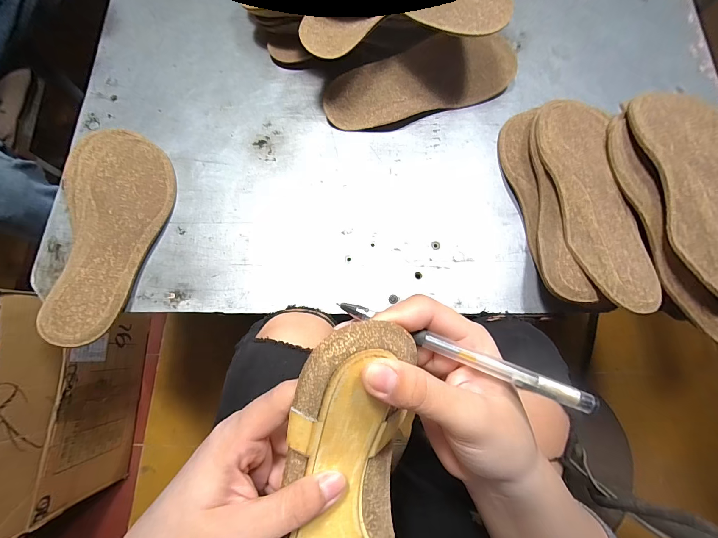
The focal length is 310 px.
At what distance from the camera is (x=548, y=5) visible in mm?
470

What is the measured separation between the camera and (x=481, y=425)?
0.146m

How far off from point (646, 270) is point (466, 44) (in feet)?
1.118

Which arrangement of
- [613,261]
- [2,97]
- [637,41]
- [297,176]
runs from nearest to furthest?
[613,261], [297,176], [637,41], [2,97]

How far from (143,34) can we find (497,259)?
0.587m

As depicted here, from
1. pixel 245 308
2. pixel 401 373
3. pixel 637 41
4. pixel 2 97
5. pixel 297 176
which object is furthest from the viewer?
pixel 2 97

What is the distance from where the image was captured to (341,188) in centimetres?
39.3

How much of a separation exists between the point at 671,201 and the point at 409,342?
0.994 ft

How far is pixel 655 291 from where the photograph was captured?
0.915 ft

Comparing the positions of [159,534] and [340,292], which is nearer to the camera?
[159,534]

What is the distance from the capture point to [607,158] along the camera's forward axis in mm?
329

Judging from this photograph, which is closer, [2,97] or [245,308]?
[245,308]

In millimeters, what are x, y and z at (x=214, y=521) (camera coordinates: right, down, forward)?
(-71, 123, 152)

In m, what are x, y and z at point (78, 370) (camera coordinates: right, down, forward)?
(-0.511, 0.185, 0.566)

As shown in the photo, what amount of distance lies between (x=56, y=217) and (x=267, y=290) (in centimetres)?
27.6

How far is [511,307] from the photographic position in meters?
0.359

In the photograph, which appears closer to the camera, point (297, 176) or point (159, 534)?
point (159, 534)

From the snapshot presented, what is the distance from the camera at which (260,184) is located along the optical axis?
394mm

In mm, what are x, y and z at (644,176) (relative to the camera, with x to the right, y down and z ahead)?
(281, -91, 306)

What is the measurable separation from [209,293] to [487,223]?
343mm

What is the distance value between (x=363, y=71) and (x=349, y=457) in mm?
413

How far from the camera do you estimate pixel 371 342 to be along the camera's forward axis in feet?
0.484

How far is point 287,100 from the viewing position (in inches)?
16.85
